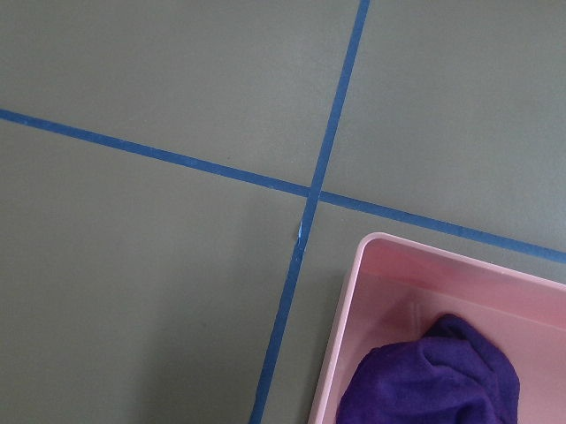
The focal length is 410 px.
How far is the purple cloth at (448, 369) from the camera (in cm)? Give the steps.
Actual size ≈ 12.6 cm
Edge pixels: (356, 369), (513, 369)
Apparent size = 513 - 356 = 157 px
Depth = focal length · actual size / apparent size = 410 · 12.6 / 157 = 32.9 cm
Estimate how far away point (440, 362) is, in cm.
31.2
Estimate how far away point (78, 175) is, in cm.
38.5
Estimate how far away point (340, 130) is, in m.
0.401
